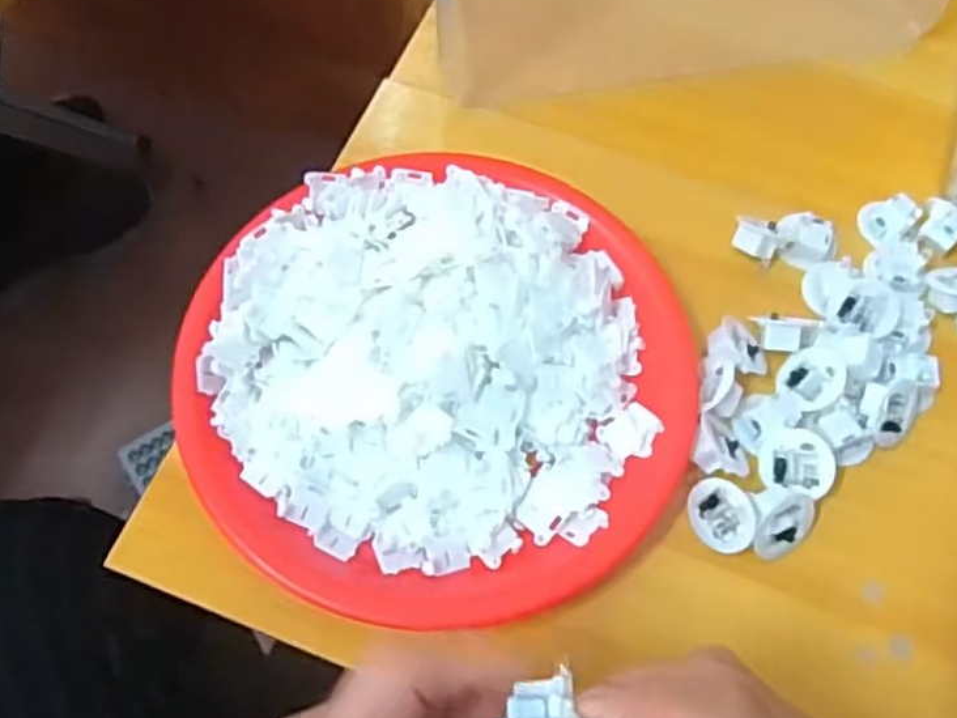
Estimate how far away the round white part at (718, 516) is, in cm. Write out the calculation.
Edges: (723, 478), (723, 555)
True size: about 3.4 cm
Size in the image = 555 - 478 = 77 px
Focal length: about 870 px
Depth = focal length * true size / size in the image = 870 * 3.4 / 77 = 38.4 cm
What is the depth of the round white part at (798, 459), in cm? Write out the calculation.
Edges: (758, 466), (838, 466)
True size: about 3.6 cm
Size in the image = 838 - 758 = 80 px
Depth = focal length * true size / size in the image = 870 * 3.6 / 80 = 39.1 cm
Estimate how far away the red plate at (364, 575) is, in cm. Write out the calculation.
Edges: (171, 390), (701, 390)
True size: about 24.2 cm
Size in the image = 701 - 171 = 530 px
Depth = focal length * true size / size in the image = 870 * 24.2 / 530 = 39.7 cm
